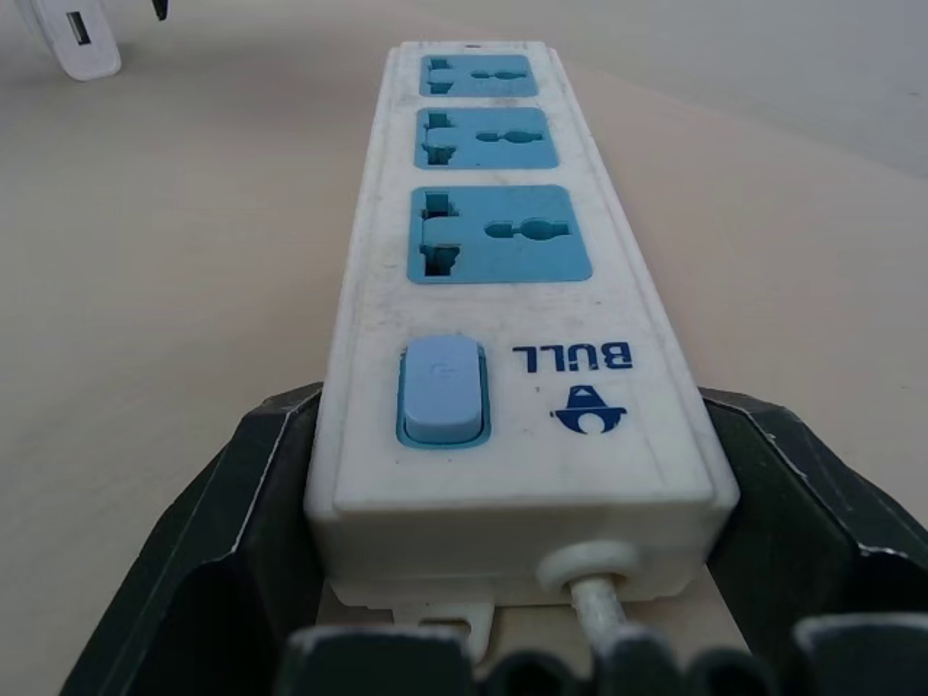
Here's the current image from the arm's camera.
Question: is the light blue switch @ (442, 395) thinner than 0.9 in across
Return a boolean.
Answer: True

